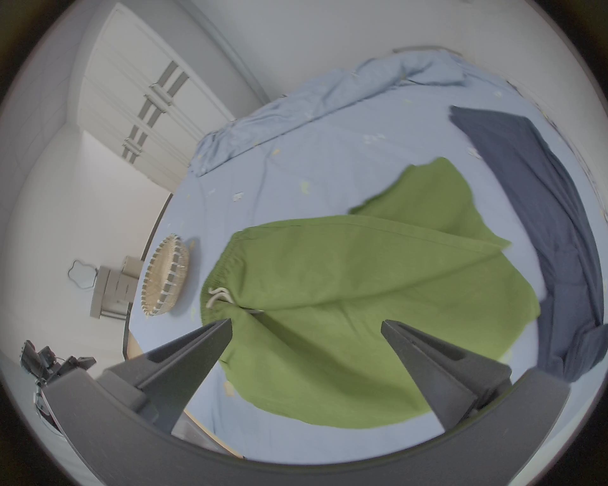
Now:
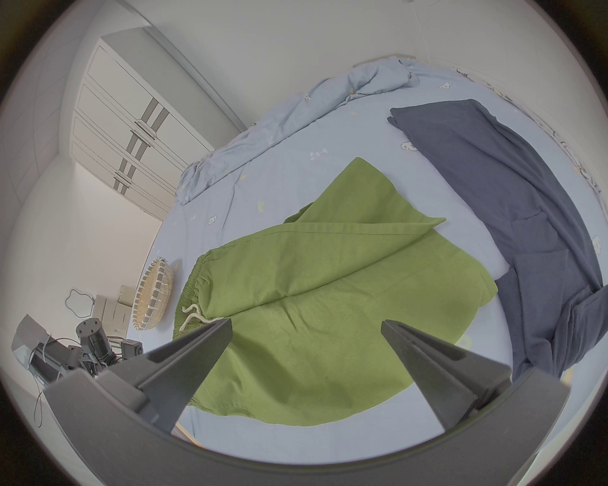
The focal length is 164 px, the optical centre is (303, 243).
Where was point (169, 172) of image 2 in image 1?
[184, 141]
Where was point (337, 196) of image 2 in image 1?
[418, 196]
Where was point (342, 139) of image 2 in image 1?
[400, 127]
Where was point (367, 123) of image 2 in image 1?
[425, 115]
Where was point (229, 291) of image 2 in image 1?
[275, 287]
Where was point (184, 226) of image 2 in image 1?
[202, 199]
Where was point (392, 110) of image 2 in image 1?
[452, 108]
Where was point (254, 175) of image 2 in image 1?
[292, 151]
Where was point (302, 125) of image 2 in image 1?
[347, 103]
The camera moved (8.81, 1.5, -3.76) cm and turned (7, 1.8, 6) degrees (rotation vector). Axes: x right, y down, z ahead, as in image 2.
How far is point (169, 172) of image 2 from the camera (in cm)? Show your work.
Same point in image 1: (184, 141)
Lens distortion: too large to triangulate
Depth ≈ 120.5 cm
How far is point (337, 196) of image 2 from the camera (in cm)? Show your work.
Same point in image 1: (418, 196)
Lens distortion: too large to triangulate
Depth ≈ 23.3 cm
